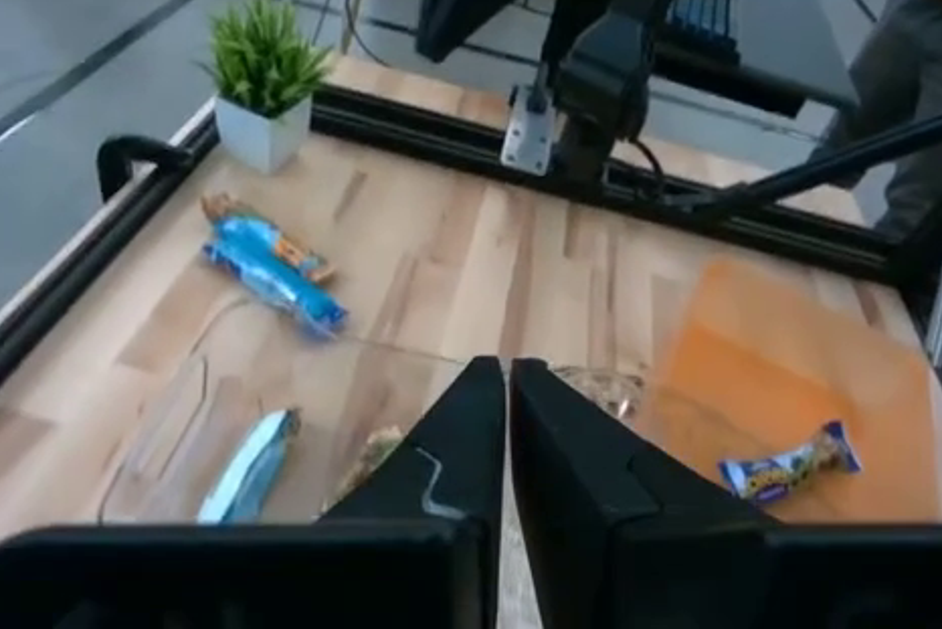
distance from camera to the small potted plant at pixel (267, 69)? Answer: 0.563 m
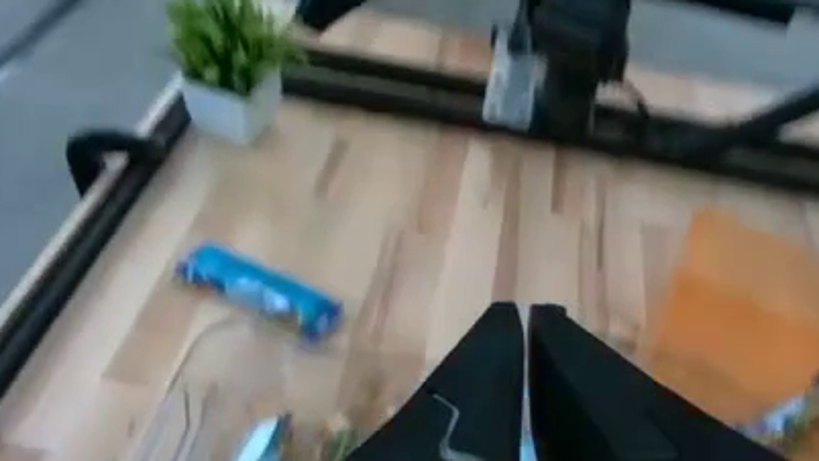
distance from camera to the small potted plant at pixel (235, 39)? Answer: 0.547 m
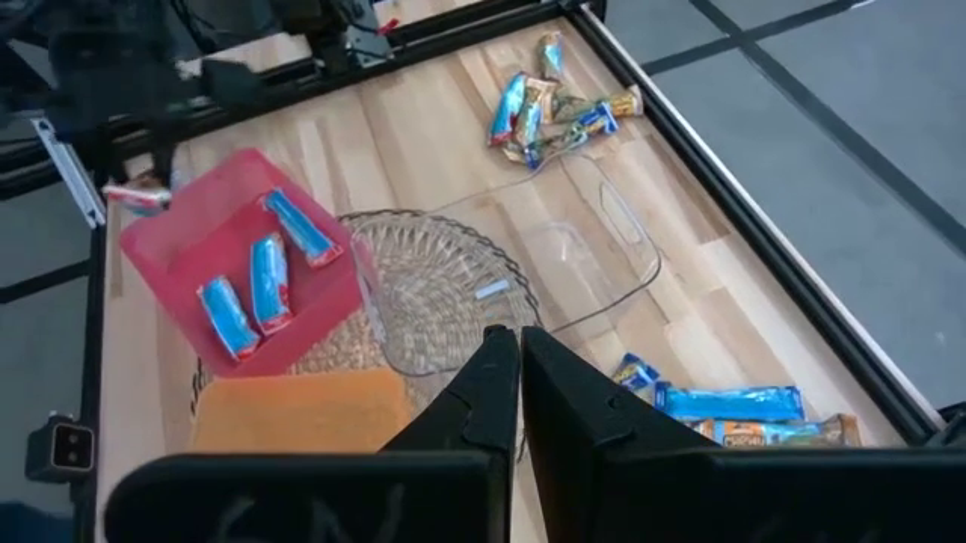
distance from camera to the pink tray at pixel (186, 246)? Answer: 0.607 m
